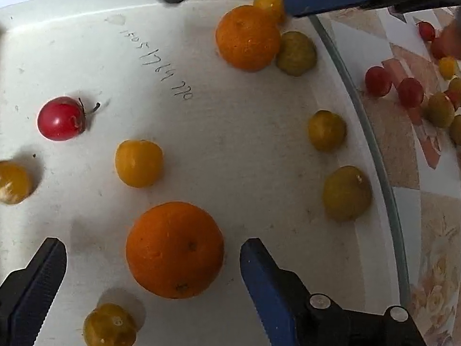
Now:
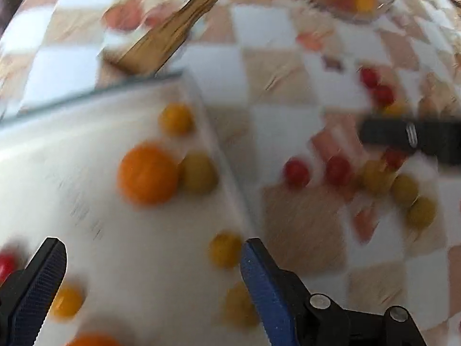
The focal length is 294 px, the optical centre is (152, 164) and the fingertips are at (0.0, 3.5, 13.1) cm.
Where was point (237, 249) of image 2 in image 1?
[341, 132]
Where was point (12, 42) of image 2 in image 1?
out of view
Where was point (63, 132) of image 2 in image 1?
out of view
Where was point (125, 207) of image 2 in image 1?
[219, 71]
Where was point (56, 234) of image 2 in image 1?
[136, 91]
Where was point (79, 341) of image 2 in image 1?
[165, 204]
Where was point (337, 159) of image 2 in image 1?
[411, 80]
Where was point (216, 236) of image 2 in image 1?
[317, 114]
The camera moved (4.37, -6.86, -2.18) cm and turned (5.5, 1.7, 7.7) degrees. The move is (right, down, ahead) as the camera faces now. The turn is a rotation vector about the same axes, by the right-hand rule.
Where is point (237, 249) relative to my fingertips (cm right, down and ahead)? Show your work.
Same point in image 1: (341, 132)
Lens distortion: too large to triangulate
Depth ≈ 16.0 cm
Right of the camera ≈ 4.9 cm
Down from the camera ≈ 4.9 cm
From the fingertips = (right, down, depth) - fingertips = (4.9, 4.9, 16.0) - (0.0, 3.5, 13.1) = (4.9, 1.4, 2.9) cm
Would the fingertips close on that exact spot? no
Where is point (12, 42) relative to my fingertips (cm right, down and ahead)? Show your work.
Same point in image 1: out of view, so can't triangulate
Depth ≈ 26.0 cm
Right of the camera ≈ -14.5 cm
Down from the camera ≈ -12.6 cm
From the fingertips = (right, down, depth) - fingertips = (-14.5, -12.6, 26.0) - (0.0, 3.5, 13.1) = (-14.5, -16.1, 12.9) cm
Would the fingertips close on that exact spot? no
